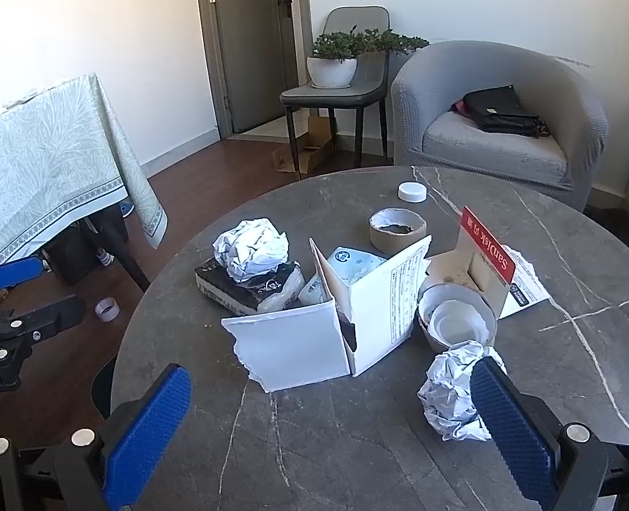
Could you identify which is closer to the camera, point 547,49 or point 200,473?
point 200,473

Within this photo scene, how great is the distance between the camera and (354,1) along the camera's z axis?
137.4 cm

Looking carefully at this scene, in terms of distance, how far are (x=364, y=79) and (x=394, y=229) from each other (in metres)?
1.41

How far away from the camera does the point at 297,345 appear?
0.16 m

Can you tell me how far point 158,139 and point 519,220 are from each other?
2.19 meters

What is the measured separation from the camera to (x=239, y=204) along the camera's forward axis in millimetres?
1528

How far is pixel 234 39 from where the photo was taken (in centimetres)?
211.1

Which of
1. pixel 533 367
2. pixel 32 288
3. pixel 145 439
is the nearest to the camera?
pixel 145 439

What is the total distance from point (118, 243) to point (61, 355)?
48.0 centimetres

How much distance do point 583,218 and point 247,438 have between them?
39.7 centimetres

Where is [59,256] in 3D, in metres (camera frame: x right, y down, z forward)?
(-0.992, -0.002, 1.073)

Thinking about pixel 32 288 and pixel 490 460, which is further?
pixel 32 288

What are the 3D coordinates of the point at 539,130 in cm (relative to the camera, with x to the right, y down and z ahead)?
(78.6, -44.7, 97.3)

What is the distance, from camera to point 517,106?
3.565 ft

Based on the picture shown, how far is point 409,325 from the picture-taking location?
20.4 cm

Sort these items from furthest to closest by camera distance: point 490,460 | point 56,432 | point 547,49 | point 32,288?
point 32,288, point 547,49, point 56,432, point 490,460

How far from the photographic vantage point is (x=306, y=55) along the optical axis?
1.69 metres

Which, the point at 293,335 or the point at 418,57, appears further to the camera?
the point at 418,57

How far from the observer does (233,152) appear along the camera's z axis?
2.13 metres

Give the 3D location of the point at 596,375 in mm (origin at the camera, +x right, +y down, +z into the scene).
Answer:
(185, 78, 161)

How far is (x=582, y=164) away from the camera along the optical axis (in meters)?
0.77

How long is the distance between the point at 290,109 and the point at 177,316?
1390 mm

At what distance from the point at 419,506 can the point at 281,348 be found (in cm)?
10.5
